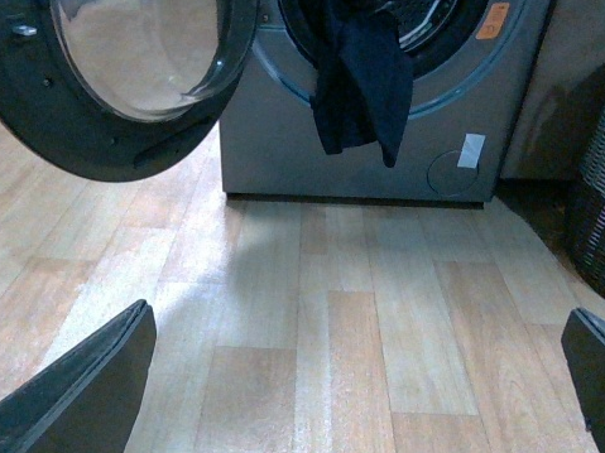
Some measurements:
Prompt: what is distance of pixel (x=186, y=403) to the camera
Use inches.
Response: ~27.9 inches

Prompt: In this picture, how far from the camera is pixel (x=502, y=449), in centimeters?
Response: ~66.8 centimeters

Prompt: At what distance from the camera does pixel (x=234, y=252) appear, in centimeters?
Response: ~100.1 centimeters

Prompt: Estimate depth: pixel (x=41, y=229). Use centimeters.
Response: ~102.9 centimeters

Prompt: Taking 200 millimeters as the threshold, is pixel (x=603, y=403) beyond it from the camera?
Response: no

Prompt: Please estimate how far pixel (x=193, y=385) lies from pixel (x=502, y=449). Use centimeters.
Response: ~43.8 centimeters

